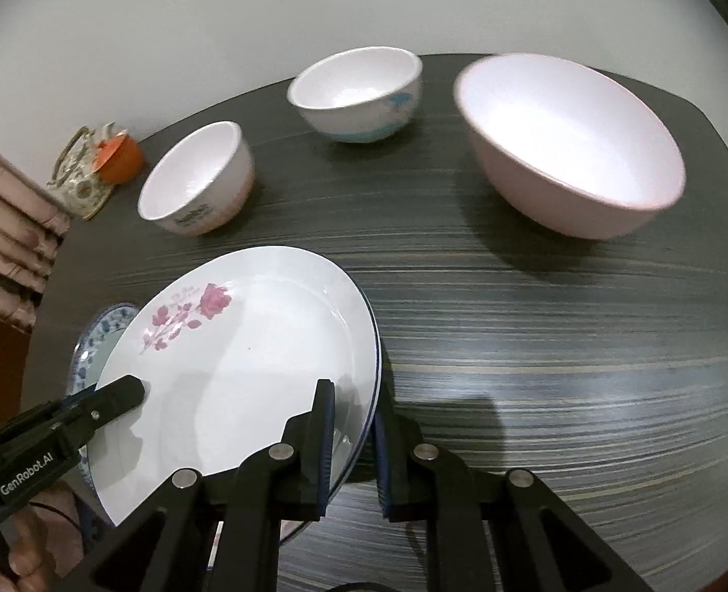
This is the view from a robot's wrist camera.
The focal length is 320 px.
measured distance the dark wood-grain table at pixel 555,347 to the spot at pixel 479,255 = 8 cm
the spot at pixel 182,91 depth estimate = 37 cm
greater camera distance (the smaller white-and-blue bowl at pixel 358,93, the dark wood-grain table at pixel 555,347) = the smaller white-and-blue bowl
